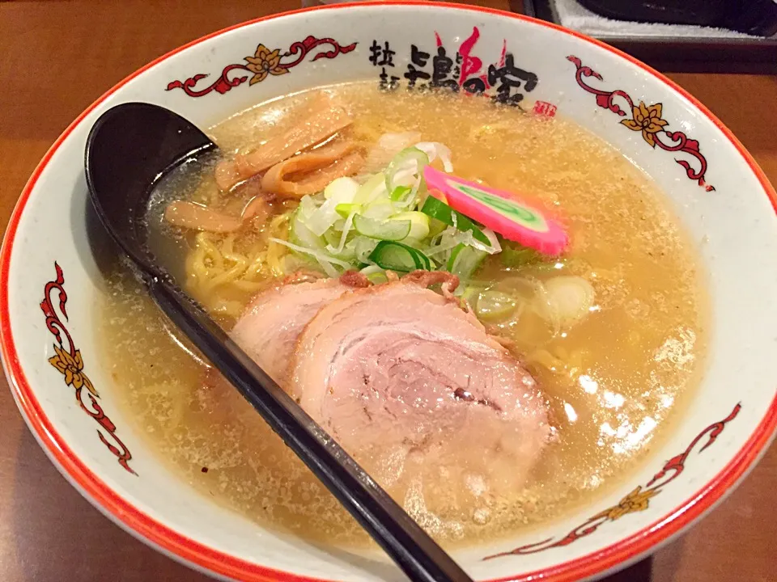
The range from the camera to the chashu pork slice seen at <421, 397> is 21.3 cm.
